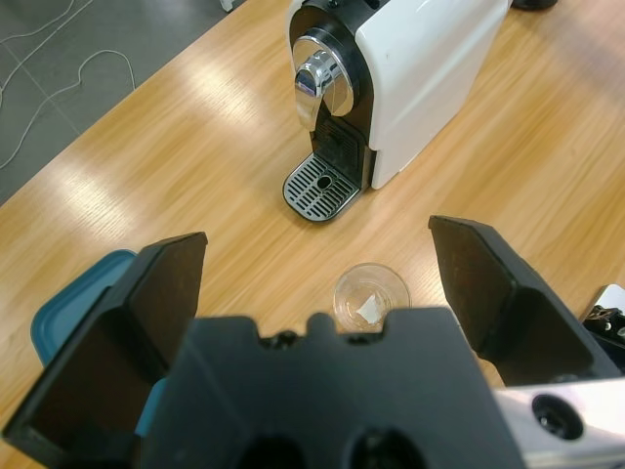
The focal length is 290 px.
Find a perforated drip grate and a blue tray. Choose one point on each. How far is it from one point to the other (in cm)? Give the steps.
Perforated drip grate: pixel (317, 191), depth ≈ 36.8 cm
Blue tray: pixel (57, 318), depth ≈ 37.7 cm
Gap across the image ≈ 38.1 cm
Depth gap = 37.7 − 36.8 = 0.9 cm
Distance = √(gap across the image² + depth gap²) = √(38.1² + 0.9²) = 38.1 cm
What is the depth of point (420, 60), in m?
0.22
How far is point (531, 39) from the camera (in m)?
0.43
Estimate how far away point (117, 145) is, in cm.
44.8
